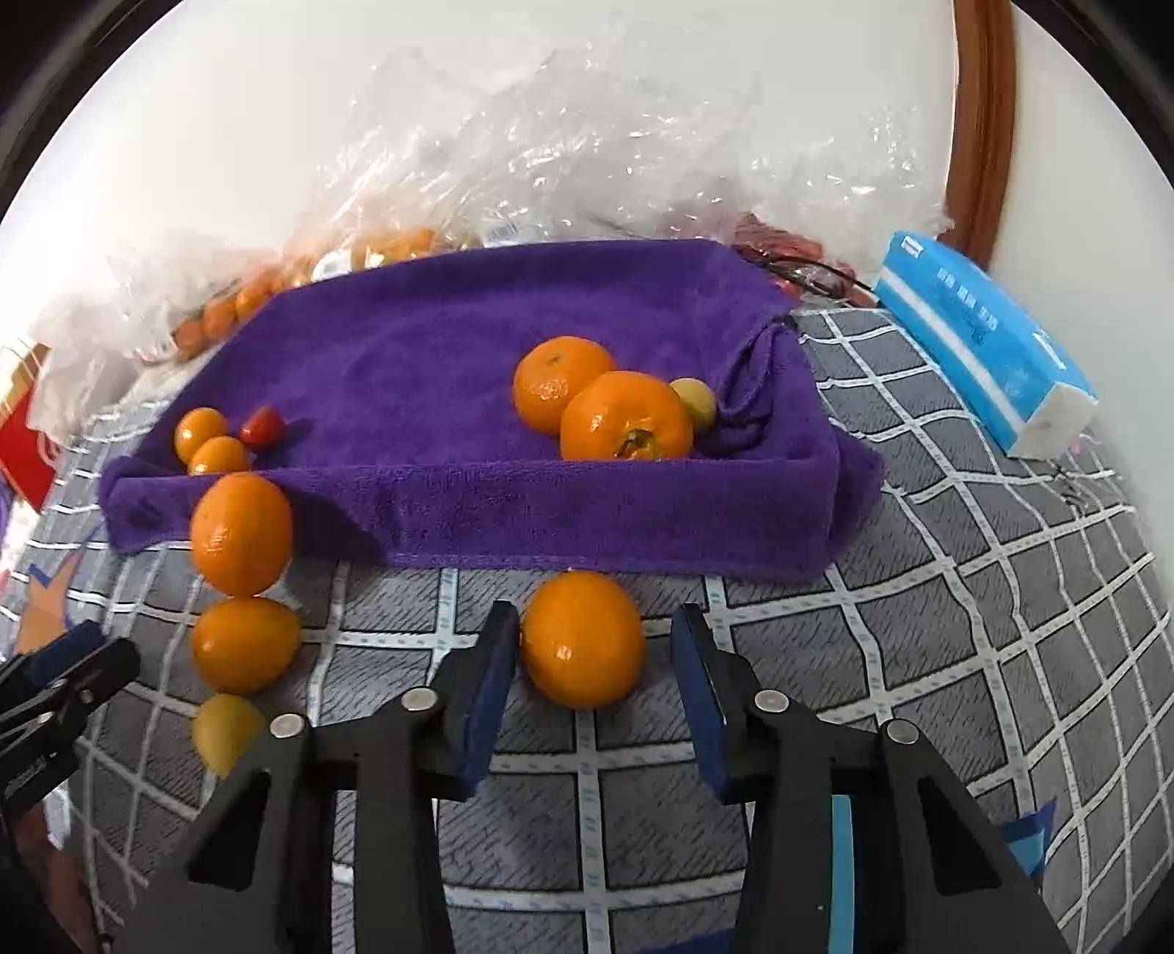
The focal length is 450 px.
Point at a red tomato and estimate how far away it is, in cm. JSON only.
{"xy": [263, 428], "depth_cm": 17.3}
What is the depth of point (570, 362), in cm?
16.0
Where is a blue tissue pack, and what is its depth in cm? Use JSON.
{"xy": [955, 316], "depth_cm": 17.8}
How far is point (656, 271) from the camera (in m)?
0.254
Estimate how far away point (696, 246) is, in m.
0.244
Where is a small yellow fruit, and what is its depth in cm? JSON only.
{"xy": [695, 392], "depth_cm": 16.2}
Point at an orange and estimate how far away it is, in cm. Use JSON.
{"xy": [585, 647], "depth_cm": 10.1}
